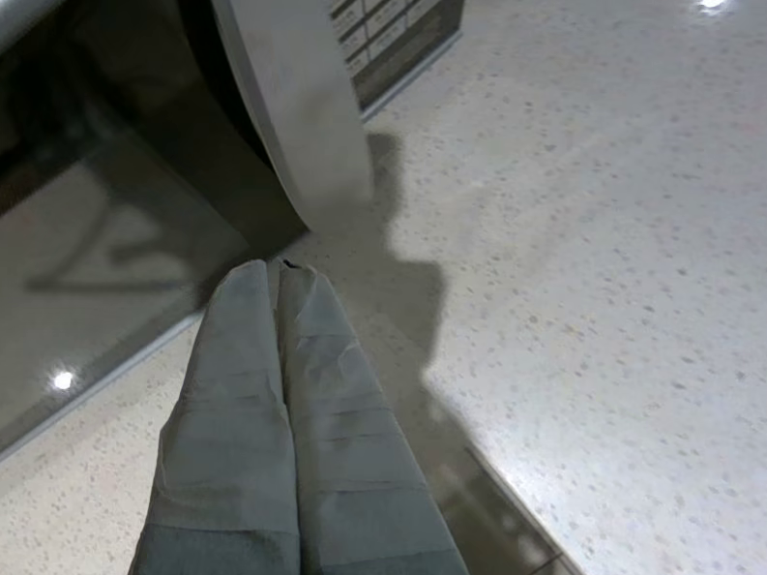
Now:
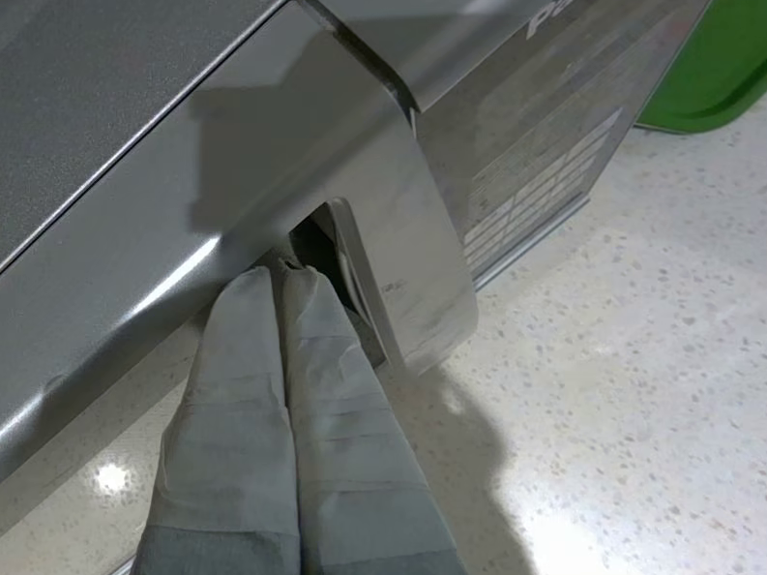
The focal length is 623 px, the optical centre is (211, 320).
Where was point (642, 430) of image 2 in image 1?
[507, 249]
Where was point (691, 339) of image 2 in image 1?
[551, 164]
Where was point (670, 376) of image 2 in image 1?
[532, 199]
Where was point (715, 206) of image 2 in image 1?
[575, 42]
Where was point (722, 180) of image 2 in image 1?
[583, 17]
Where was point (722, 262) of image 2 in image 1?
[580, 93]
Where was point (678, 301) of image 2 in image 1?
[541, 131]
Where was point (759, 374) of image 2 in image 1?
[608, 191]
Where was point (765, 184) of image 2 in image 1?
[619, 19]
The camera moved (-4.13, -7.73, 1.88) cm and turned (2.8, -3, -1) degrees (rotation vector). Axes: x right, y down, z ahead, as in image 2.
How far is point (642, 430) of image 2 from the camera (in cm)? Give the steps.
In image 1: (507, 249)
Lens distortion: small
With the camera's turn undone = (507, 249) rotated by (-2.8, 3, 1) degrees = (548, 284)
Disparity in y = 284 - 430 = -146 px
Pixels from centre = 284 - 320 = -36 px
Depth = (focal length * move down - pixels from centre * move ahead) / disparity = (623 * (-7.73) - (-36) * 1.88) / (-146) = (-4815.79 - (-67.68)) / (-146) = -4748.11 / (-146) = 32.5 cm
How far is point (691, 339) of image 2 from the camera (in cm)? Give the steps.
In image 1: (551, 164)
Lens distortion: small
With the camera's turn undone = (551, 164) rotated by (-2.8, 3, 1) degrees = (593, 198)
Disparity in y = 198 - 339 = -141 px
Pixels from centre = 198 - 320 = -122 px
Depth = (focal length * move down - pixels from centre * move ahead) / disparity = (623 * (-7.73) - (-122) * 1.88) / (-141) = (-4815.79 - (-229.36)) / (-141) = -4586.43 / (-141) = 32.5 cm
